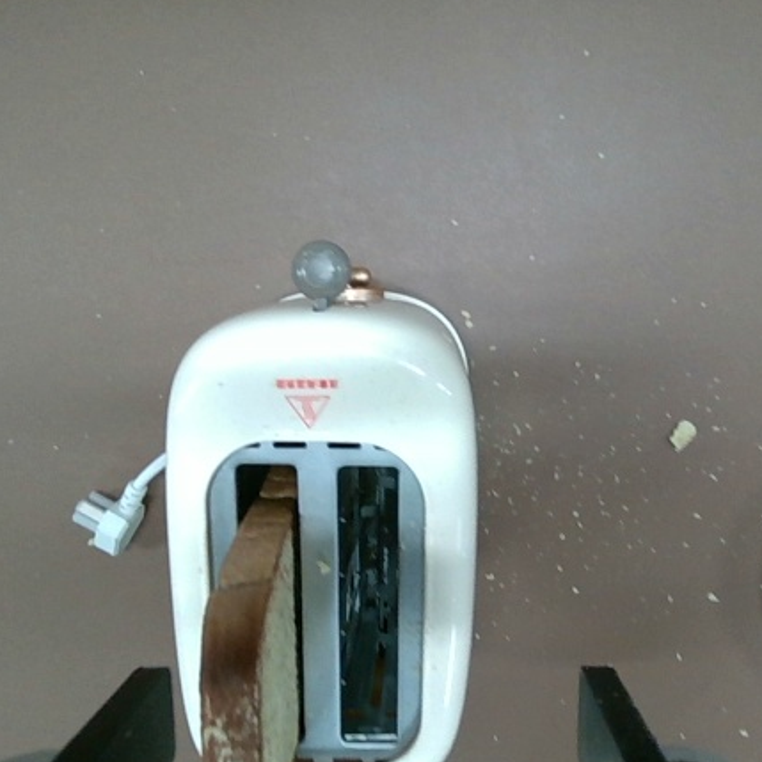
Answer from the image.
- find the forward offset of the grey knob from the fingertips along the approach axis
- The axial distance from the jaws to the grey knob is 12.3cm.
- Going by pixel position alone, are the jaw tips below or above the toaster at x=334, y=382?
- In the 2D image, the jaw tips are below the toaster at x=334, y=382.
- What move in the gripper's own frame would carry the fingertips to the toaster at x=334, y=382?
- Getting the fingertips onto the toaster requires moving 2.3cm left, 6.8cm up and 10.9cm forward.
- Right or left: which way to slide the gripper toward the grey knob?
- To reach the grey knob, the hand has to go left.
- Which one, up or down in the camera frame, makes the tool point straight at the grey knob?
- In image space, the end effector points at the grey knob after moving up.
